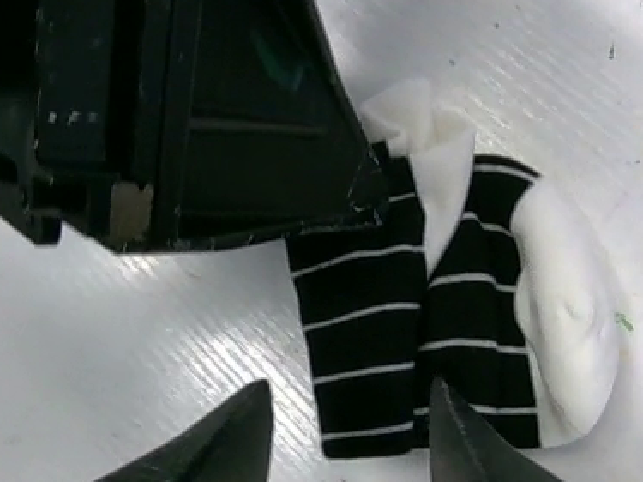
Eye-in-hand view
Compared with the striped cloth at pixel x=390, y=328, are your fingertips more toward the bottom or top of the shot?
bottom
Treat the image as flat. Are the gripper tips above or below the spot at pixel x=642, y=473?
above
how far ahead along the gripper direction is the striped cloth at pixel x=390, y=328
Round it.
approx. 3 cm
